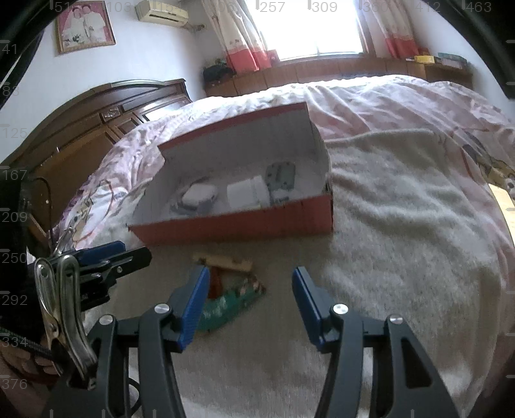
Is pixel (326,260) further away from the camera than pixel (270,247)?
No.
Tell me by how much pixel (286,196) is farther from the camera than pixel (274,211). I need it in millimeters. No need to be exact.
Roughly 53 millimeters.
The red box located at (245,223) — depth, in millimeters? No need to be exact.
It's roughly 199 millimeters from the lens.
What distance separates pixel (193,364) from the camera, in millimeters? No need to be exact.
I'd say 144 millimeters.
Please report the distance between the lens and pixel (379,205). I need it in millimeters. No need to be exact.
About 191 millimeters from the camera.
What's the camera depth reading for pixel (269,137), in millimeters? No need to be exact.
292 millimeters from the camera.
